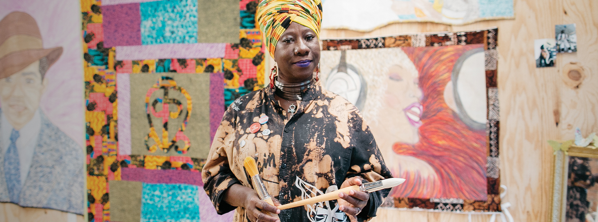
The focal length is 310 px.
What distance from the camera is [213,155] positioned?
116cm

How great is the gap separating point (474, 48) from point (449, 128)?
466 millimetres

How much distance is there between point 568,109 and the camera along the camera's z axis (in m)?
1.68

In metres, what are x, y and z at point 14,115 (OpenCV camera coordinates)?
(-2.12, 0.03, 2.33)

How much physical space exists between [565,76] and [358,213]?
4.90 feet

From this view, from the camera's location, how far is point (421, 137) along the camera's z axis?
5.95 feet

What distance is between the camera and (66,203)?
2276 millimetres

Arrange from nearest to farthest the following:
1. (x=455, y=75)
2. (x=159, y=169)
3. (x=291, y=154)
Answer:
(x=291, y=154) → (x=455, y=75) → (x=159, y=169)

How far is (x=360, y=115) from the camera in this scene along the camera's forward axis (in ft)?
3.77

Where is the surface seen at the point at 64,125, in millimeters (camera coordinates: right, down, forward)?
(-1698, 107, 2263)

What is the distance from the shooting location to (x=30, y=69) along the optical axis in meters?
2.30

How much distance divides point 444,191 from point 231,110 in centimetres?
133

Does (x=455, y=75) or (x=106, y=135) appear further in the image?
(x=106, y=135)

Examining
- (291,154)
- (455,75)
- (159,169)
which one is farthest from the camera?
(159,169)

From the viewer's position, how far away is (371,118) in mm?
1861

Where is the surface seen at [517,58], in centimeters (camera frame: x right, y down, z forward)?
(119, -28, 171)

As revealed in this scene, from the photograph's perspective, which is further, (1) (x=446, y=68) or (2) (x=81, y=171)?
(2) (x=81, y=171)

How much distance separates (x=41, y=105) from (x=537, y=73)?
324cm

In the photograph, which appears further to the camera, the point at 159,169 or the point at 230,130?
the point at 159,169

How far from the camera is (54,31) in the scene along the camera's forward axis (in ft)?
7.37

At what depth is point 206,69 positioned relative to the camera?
201cm

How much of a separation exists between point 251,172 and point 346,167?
1.08 feet

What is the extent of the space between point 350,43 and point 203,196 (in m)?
1.35
